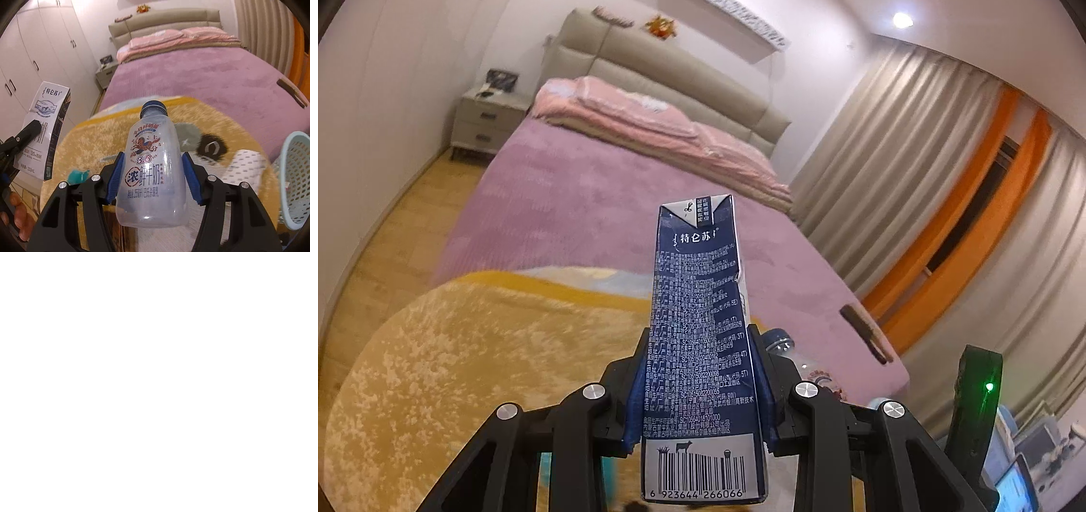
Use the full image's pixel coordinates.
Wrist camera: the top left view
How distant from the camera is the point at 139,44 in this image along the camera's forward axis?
3.768 feet

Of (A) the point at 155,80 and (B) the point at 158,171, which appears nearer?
(B) the point at 158,171

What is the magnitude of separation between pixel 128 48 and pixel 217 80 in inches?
44.28

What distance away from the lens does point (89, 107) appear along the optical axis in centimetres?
154.6

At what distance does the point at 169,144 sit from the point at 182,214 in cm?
6.6

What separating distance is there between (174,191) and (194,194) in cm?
1.6

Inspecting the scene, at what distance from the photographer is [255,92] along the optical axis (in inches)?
19.06

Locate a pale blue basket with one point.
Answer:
[294,174]

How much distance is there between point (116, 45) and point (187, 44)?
113.9cm

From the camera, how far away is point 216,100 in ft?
1.68

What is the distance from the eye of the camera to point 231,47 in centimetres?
106.1

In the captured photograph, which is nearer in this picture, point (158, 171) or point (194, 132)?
point (158, 171)

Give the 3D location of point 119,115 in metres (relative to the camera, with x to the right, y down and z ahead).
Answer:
(-0.088, -0.027, 0.287)

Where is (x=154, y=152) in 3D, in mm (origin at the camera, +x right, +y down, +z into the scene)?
(0, 24, 107)

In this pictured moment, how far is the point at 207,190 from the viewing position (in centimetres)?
6.7

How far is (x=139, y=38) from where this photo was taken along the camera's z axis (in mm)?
1235

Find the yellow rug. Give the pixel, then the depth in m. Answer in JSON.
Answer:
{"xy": [96, 139], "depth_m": 0.258}

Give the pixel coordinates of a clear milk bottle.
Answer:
[153,161]

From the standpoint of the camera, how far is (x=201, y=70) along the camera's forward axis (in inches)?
28.71

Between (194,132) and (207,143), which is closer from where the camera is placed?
(207,143)
